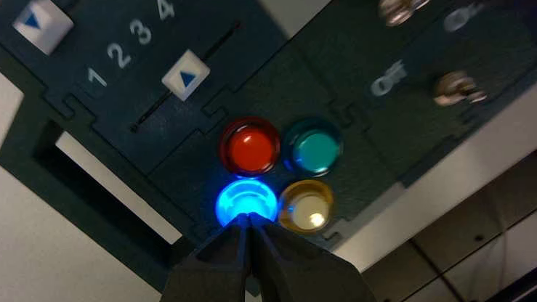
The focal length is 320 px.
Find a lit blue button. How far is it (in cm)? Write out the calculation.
Pixel: (246, 200)
Edge pixels: (215, 204), (275, 198)
Size in the image = sqrt((275 - 215)**2 + (204 - 198)**2) = 60 px
Actual size ~ 3.2 cm
Depth = focal length * actual size / size in the image = 320 * 3.2 / 60 = 17.1 cm
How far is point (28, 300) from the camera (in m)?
0.280
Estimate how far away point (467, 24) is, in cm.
15.5
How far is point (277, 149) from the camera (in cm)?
16.1
